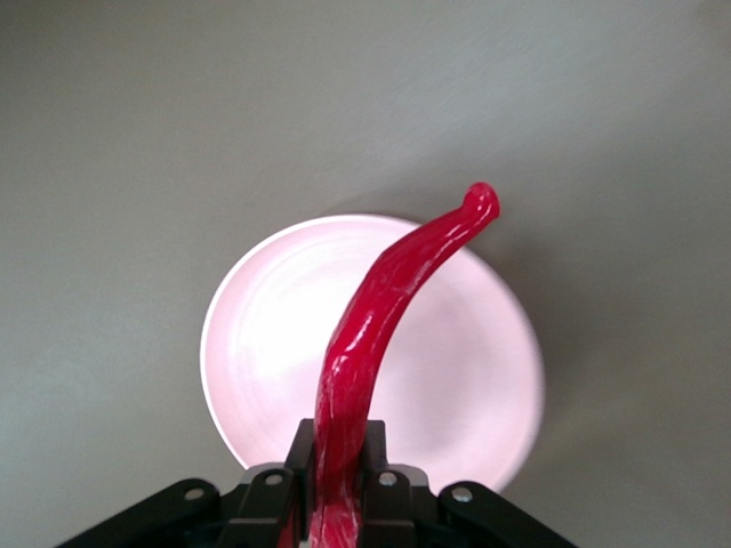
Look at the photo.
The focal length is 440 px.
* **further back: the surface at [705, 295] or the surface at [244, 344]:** The surface at [244, 344].
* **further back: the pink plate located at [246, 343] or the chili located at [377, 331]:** The pink plate.
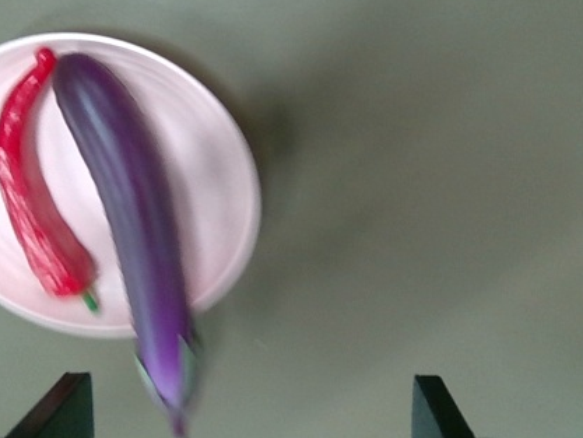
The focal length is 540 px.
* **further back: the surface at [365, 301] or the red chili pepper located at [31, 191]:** The surface at [365, 301].
